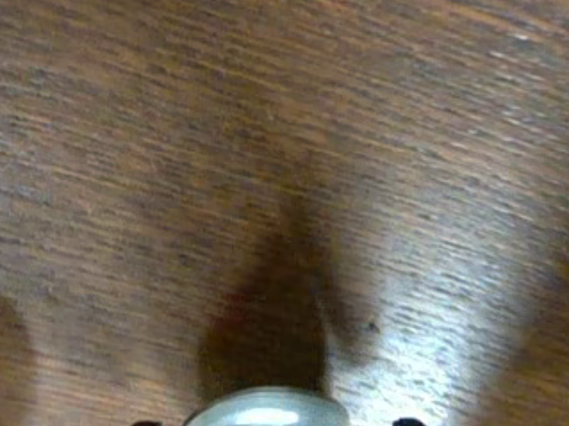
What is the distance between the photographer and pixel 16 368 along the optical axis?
0.326ft

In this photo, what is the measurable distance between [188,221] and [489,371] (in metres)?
0.061

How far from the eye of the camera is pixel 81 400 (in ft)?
0.336

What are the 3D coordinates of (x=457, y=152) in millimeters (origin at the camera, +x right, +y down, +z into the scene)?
(26, -9, 86)

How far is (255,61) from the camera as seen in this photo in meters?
0.080

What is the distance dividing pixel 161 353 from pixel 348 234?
3.9 centimetres

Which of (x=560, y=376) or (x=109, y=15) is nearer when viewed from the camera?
(x=109, y=15)

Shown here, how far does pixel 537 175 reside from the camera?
3.47 inches

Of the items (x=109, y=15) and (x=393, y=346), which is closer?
(x=109, y=15)

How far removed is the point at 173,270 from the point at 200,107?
2.7 centimetres

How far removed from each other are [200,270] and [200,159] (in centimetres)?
1.9

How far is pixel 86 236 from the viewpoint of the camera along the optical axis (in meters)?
0.089

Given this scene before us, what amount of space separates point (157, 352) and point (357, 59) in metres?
0.058

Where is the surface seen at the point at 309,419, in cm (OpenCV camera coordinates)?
(0.4, 3.7, 10.0)

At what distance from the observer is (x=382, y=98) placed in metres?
0.083

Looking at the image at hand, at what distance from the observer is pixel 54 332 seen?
0.316 ft

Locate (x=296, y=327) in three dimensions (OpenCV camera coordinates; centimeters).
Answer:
(0.2, 1.9, 9.8)

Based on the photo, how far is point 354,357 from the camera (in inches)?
3.97

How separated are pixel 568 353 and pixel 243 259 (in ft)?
0.201

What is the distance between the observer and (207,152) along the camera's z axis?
0.278 ft
